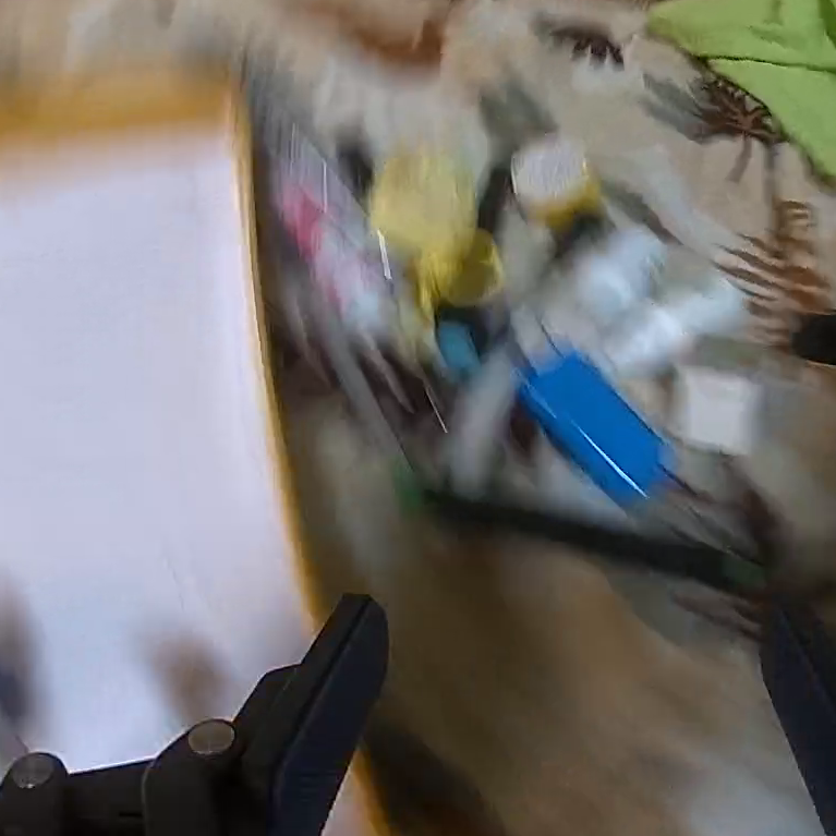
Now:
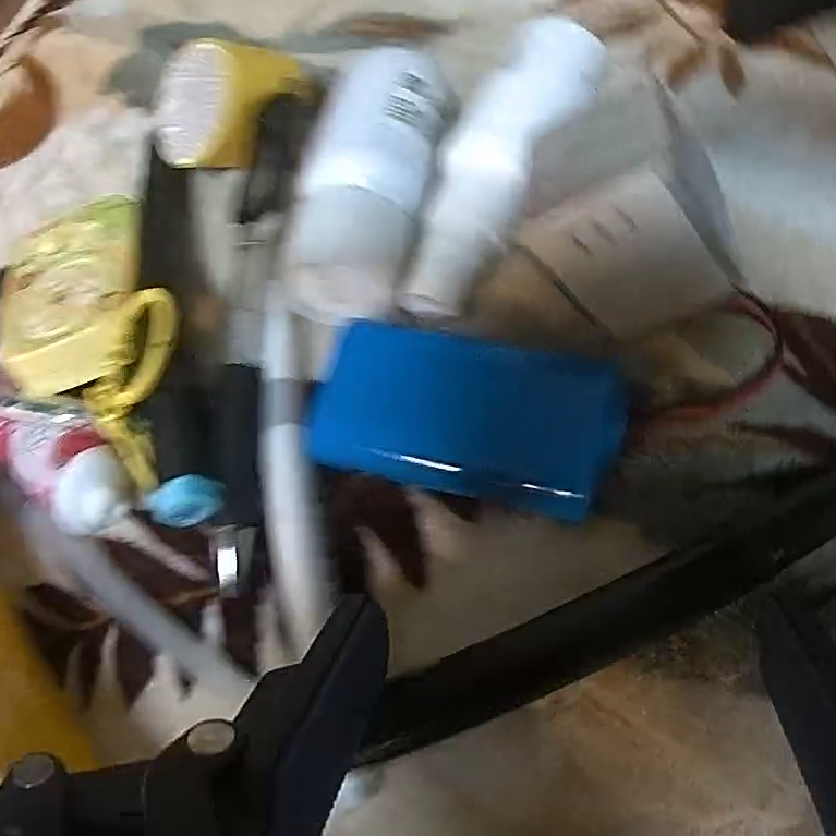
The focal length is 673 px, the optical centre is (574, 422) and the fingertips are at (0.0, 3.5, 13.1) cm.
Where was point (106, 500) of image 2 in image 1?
[372, 321]
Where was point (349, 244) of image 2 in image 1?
[592, 309]
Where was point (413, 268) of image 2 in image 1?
[612, 345]
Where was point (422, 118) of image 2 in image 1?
[651, 280]
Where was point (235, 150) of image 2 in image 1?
[555, 220]
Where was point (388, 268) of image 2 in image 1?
[604, 336]
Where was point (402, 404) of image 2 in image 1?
[579, 407]
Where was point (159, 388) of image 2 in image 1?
[463, 304]
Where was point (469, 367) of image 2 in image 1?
[616, 412]
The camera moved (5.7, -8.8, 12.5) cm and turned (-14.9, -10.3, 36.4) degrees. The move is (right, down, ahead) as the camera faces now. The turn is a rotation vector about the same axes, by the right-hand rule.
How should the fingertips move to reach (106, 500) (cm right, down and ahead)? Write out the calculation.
Match in image 1: (372, 321)
Lens distortion: too large to triangulate
Depth by eye ≈ 13.8 cm
Right of the camera ≈ -11.7 cm
Down from the camera ≈ 2.0 cm
Offset = (right, down, depth) - fingertips = (-11.7, 2.0, 13.8) - (0.0, 3.5, 13.1) = (-11.7, -1.5, 0.7) cm
Would the fingertips close on that exact spot? no
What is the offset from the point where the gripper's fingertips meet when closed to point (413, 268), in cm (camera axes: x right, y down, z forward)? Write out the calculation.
Match in image 1: (612, 345)
Lens distortion: small
Corrected for the turn = (612, 345) rotated by (14.9, 10.3, -36.4) degrees = (619, 118)
Parallax in x = 619 - 413 = 206 px
Pixels from centre = 619 - 574 = 45 px
Depth = (focal length × move right - pixels from centre × move ahead) / parallax = (673 × 5.7 - 45 × 12.5) / 206 = (3836.1 - 562.5) / 206 = 3273.6 / 206 = 15.9 cm
Right of the camera ≈ -3.9 cm
Down from the camera ≈ -3.8 cm
Offset = (right, down, depth) - fingertips = (-3.9, -3.8, 15.9) - (0.0, 3.5, 13.1) = (-3.9, -7.3, 2.8) cm
Would the fingertips close on that exact spot? no
